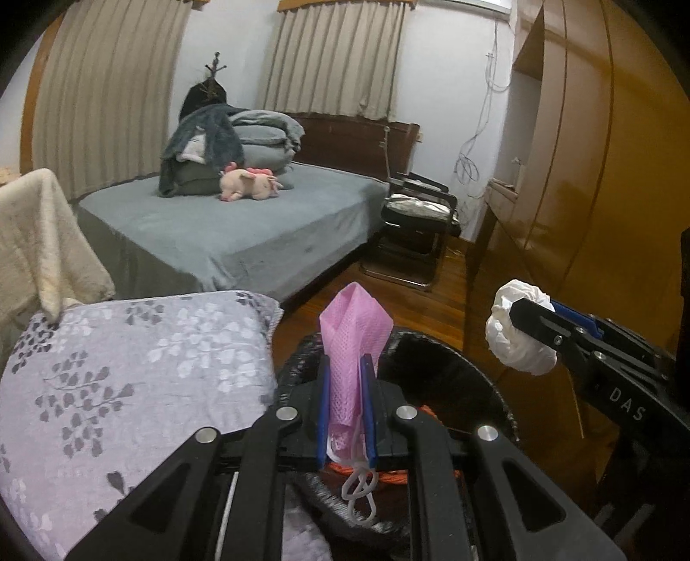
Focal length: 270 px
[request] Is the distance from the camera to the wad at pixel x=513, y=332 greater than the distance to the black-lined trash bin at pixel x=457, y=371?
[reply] no
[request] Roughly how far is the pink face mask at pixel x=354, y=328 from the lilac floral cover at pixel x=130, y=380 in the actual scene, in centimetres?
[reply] around 35.6 cm
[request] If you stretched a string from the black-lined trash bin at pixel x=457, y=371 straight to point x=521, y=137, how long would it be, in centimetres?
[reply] around 218.5 cm
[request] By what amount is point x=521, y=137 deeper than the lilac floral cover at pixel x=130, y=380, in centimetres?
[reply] around 123.5 cm
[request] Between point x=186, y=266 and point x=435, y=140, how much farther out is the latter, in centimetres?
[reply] around 130.6 cm
